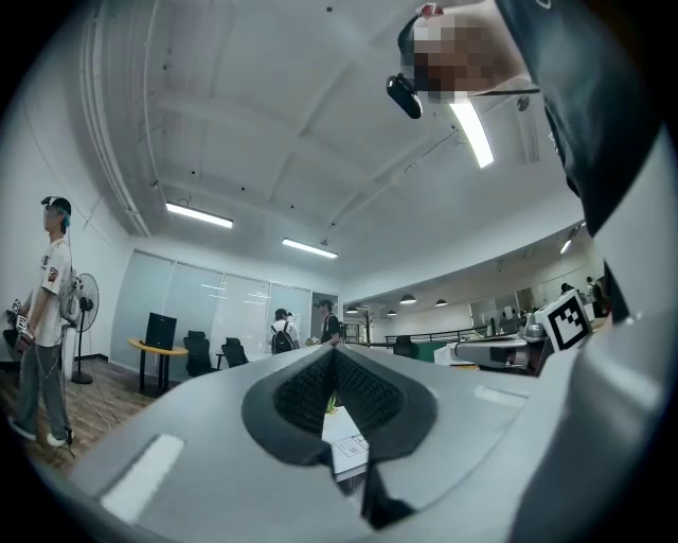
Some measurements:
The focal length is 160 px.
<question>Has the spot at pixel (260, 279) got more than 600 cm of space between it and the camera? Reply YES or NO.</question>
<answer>NO.</answer>
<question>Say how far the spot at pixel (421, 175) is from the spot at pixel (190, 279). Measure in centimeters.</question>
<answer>Estimated: 543.7 cm.</answer>
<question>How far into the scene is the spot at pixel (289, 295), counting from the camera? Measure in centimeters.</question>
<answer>Depth: 446.4 cm.</answer>
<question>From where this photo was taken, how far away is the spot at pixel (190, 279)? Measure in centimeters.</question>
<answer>289.0 cm, roughly.</answer>
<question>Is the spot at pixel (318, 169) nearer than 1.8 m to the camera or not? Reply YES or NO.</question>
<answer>NO.</answer>
